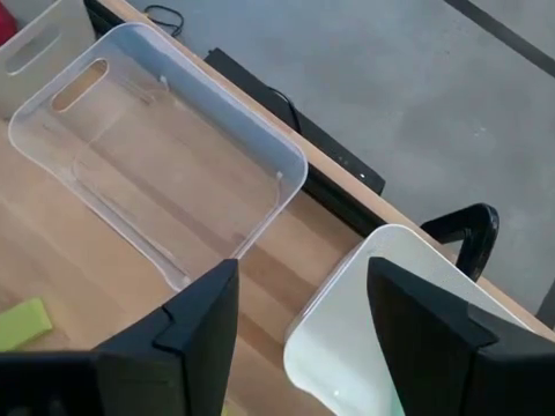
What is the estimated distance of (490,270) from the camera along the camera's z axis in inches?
49.14

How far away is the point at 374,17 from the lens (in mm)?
1465

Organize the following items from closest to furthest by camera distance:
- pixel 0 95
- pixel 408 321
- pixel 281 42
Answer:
pixel 408 321
pixel 0 95
pixel 281 42

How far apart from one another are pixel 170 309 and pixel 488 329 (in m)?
0.06

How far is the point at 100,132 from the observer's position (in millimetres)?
361

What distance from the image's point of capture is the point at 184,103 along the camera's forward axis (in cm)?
37.8

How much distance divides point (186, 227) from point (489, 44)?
162.2 centimetres

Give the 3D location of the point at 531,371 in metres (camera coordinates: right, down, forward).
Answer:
(0.032, 0.021, 0.048)

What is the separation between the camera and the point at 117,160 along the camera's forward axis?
1.172 feet

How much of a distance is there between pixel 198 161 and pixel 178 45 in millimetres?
128

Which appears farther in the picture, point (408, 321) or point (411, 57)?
point (411, 57)

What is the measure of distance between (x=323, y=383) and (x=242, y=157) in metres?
0.22

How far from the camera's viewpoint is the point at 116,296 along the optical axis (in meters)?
0.33

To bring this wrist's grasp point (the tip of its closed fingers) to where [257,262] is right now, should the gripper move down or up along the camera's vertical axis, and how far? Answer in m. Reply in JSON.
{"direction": "down", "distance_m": 0.032}

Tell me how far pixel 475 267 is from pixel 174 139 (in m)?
0.30

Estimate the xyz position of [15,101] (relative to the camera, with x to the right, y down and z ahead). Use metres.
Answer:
(-0.236, -0.096, 0.330)

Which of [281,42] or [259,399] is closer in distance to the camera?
[259,399]

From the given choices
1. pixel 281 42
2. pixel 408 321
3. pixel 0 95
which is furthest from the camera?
pixel 281 42

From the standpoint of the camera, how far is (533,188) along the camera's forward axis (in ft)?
4.43

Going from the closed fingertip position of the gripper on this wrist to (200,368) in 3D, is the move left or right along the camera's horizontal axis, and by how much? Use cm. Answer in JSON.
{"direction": "left", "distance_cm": 2.3}

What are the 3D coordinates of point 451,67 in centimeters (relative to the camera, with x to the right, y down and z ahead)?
(67.0, -54.2, 144.7)

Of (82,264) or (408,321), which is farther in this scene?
(82,264)

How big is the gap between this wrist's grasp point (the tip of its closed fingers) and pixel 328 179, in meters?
0.25

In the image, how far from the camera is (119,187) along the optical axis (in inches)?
13.83

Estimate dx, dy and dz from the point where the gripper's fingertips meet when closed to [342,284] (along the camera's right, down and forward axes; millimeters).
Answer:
(52, 53, 240)

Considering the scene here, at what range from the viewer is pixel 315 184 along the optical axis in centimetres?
35.6

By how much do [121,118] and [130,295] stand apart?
17.1cm
